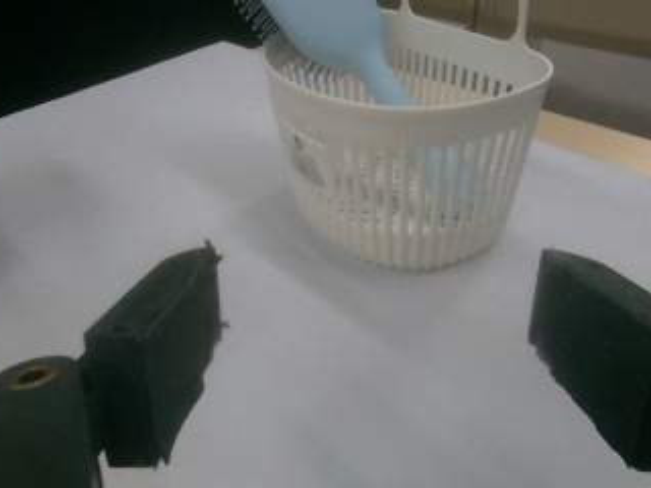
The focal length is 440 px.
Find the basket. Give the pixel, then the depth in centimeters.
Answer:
[413,143], 20.2 centimeters

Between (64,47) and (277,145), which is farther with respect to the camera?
(64,47)

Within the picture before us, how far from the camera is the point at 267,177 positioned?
34.3 cm

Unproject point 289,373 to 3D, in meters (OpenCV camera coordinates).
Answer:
(-0.017, 0.062, 0.211)

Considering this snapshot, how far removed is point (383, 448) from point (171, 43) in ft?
2.376

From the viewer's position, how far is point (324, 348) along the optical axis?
220 mm

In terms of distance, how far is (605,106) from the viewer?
1.748 metres

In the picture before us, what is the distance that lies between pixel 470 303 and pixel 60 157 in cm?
36.5

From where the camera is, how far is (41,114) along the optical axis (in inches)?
18.11

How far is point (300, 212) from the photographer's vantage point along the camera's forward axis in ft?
1.006

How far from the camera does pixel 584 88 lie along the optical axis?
187.9 cm

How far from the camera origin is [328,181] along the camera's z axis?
24.1cm

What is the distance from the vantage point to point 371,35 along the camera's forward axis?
255 mm

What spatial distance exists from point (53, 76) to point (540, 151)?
61.9 cm

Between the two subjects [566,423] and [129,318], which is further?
[566,423]

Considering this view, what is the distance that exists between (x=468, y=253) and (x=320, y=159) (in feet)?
0.333

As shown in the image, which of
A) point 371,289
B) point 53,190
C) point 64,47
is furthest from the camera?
point 64,47

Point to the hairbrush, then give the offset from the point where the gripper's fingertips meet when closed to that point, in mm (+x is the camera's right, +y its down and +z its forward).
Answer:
(332, 35), offset (-7, -124, 136)

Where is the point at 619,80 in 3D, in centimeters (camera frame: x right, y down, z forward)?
(127.8, -71.2, 187.7)
